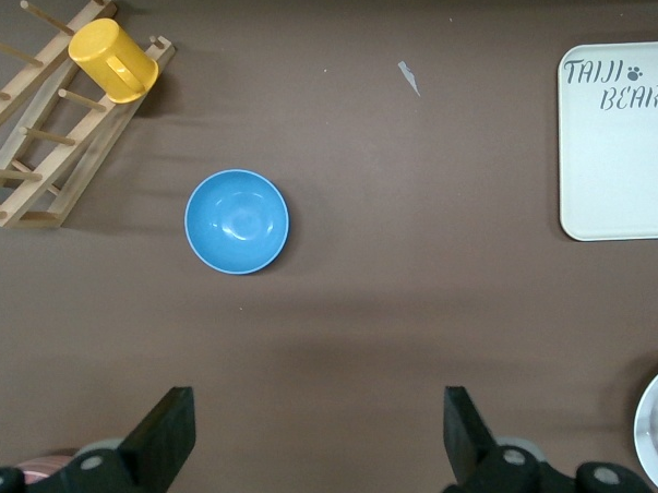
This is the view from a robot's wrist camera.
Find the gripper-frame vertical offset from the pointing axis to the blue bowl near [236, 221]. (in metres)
0.045 m up

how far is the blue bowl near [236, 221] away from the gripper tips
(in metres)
about 0.444 m

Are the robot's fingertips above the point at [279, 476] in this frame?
yes

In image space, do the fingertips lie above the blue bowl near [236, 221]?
no

